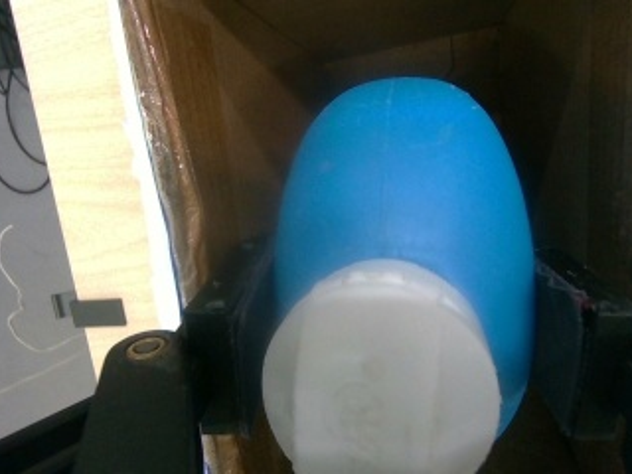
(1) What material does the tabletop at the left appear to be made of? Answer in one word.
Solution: Wood
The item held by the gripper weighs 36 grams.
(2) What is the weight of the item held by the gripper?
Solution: 36 grams
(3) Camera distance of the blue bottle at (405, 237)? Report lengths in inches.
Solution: 2.8
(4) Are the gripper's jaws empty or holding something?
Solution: The gripper's jaws are holding something between them.
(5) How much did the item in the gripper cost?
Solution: I can't tell its cost from the photo.
